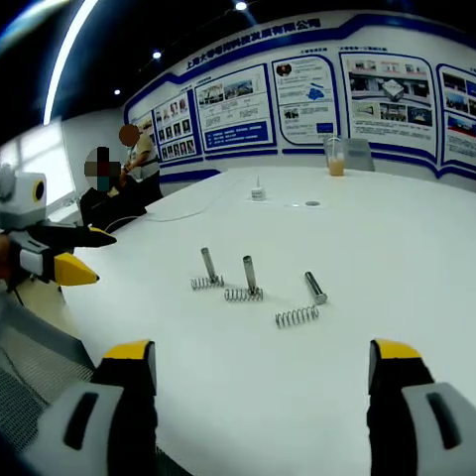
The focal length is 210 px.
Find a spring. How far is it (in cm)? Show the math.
Location: (304, 314)
Endpoints: (275, 322), (319, 311)
Size in pixels = sqrt((319 - 275)^2 + (322 - 311)^2) = 45 px
Real size: about 5.4 cm
Depth = focal length * real size / size in pixels = 210 * 5.4 / 45 = 25.2 cm
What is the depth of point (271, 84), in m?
1.84
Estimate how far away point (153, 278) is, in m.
0.34
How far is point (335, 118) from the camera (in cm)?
176.4
